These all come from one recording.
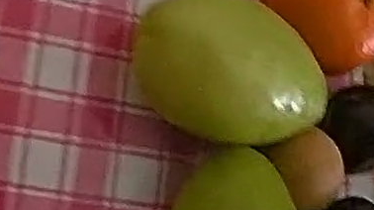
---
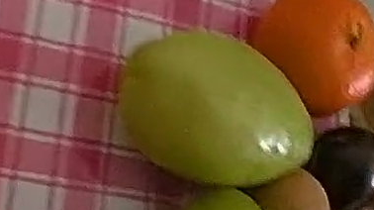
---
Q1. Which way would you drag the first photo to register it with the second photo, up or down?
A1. Down.

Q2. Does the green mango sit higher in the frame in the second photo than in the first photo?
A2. No.

